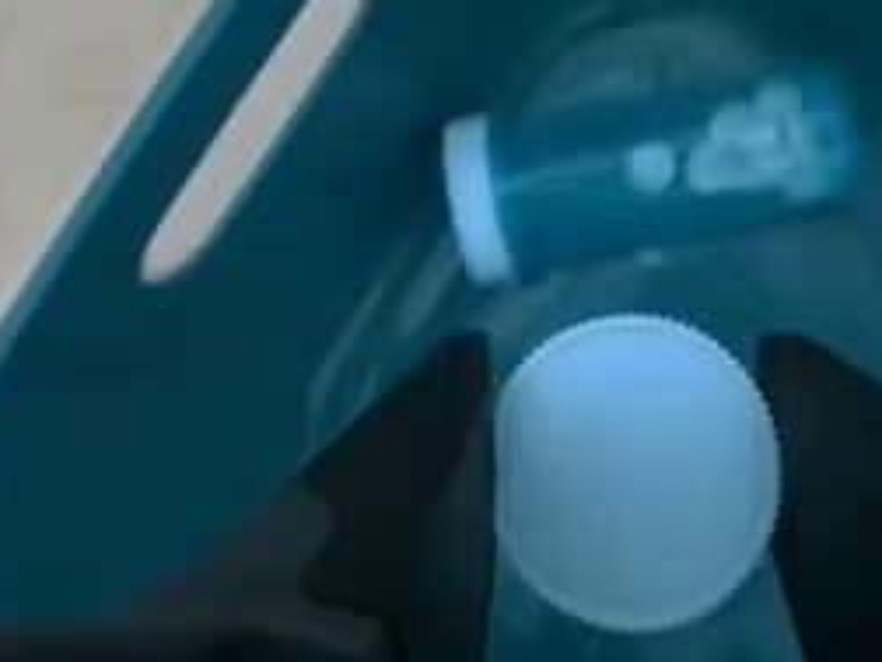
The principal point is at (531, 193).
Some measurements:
Please provide the camera-relative position of the small bottle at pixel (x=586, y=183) as an (x, y, z) triple in mm, using the convention x right, y up, z backward.
(9, 1, -173)
